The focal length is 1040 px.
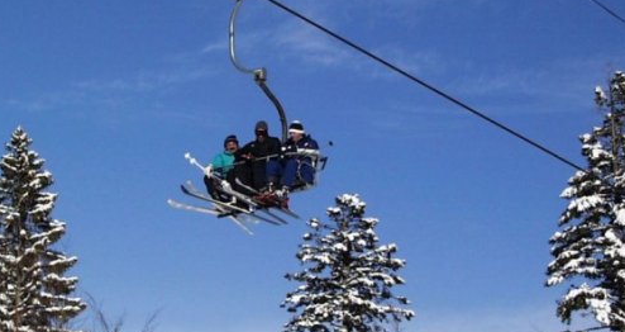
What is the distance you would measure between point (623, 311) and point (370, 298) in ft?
32.1

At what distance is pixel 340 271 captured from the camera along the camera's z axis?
3530 centimetres

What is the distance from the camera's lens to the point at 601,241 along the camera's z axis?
28.3 m

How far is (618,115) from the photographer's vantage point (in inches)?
1222

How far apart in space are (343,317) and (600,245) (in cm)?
926

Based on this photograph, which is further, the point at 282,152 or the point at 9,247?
the point at 9,247

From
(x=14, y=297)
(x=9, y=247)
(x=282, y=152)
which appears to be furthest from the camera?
(x=9, y=247)

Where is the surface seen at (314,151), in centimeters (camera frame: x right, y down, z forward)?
(3, -22, 1595)

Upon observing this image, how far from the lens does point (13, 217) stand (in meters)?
29.2

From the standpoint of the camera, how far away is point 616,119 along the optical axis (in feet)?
101

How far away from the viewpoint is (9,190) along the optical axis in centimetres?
3112

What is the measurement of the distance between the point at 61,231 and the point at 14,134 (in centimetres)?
360

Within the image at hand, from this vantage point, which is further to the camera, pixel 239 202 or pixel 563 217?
pixel 563 217

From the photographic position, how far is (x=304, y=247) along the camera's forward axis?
3538cm

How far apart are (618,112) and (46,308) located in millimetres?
17354

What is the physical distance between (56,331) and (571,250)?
1396cm

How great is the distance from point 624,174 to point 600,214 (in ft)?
4.39

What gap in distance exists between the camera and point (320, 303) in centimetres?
3472

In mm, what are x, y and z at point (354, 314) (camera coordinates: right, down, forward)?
(1403, 4930, 34670)

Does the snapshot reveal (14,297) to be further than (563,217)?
No

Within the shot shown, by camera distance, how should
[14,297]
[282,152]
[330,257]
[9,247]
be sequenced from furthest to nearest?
[330,257] > [9,247] > [14,297] > [282,152]

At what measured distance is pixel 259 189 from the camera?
1613 centimetres

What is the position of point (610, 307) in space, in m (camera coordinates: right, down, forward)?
(7.70, 3.65, 27.24)
